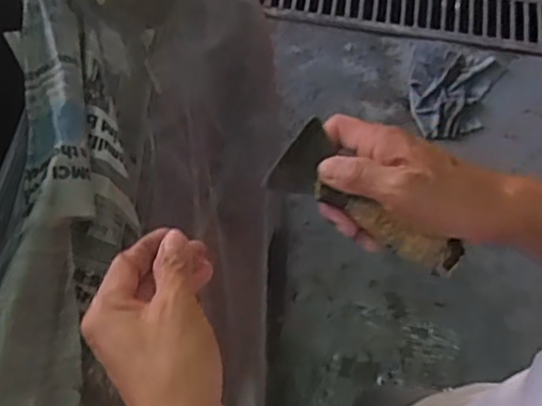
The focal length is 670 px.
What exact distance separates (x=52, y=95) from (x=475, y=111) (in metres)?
1.97

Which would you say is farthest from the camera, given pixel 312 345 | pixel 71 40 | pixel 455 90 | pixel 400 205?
pixel 455 90

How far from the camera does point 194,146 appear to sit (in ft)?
2.85

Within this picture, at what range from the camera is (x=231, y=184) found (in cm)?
93.6

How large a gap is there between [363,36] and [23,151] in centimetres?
202.6

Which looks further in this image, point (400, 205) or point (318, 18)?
point (318, 18)

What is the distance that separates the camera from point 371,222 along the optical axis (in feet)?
1.51

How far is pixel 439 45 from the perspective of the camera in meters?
2.43

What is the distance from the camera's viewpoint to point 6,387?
51.3 centimetres

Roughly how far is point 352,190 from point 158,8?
49.1 centimetres

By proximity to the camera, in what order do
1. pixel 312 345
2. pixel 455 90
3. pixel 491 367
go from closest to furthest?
pixel 491 367 → pixel 312 345 → pixel 455 90

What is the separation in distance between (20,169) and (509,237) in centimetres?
39.2

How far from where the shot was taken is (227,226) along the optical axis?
926mm

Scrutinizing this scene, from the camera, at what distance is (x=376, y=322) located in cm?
194.8

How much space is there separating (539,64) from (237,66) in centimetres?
178.0

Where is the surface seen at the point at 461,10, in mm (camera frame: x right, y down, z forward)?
(709, -716, 2552)

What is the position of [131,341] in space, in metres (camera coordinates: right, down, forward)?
(-0.078, 0.078, 0.370)

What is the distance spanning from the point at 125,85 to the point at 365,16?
1902 mm

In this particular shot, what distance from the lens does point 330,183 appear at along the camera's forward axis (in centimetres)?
45.3

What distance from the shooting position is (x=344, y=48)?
7.948 feet

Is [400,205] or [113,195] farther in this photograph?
[113,195]

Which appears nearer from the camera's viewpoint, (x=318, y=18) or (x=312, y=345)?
(x=312, y=345)

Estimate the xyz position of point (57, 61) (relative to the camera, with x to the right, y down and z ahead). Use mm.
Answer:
(-187, -124, 581)
